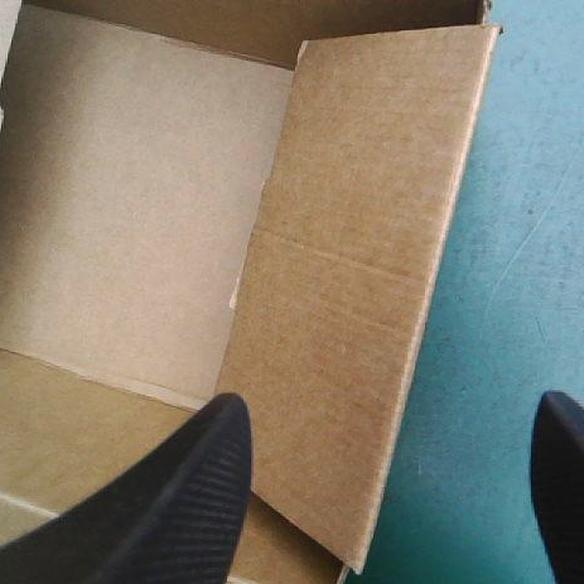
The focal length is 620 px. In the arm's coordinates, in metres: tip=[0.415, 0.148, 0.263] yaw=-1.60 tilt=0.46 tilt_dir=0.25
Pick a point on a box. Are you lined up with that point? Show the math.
Box: at (220, 201)
Going straight down, the gripper lands at: (414, 394)
Offset right in the image ≈ -0.106 m
Offset up in the image ≈ 0.082 m
Image right, in the arm's axes = (cos(yaw), sin(yaw)) = (cos(-1.60), sin(-1.60)) = (-0.029, -1.000)
Image up, in the arm's axes = (-sin(yaw), cos(yaw)) = (1.000, -0.029)
Move = offset right × image right + offset up × image up = -0.106 × (-0.029, -1.000) + 0.082 × (1.000, -0.029) = (0.085, 0.104) m
New position = tip + move = (0.415, 0.148) + (0.085, 0.104) = (0.500, 0.252) m
Length of the move = √(0.085² + 0.104²) = 0.134 m
Lined up (within 0.02 m)? 0.134 ≥ 0.02, so no
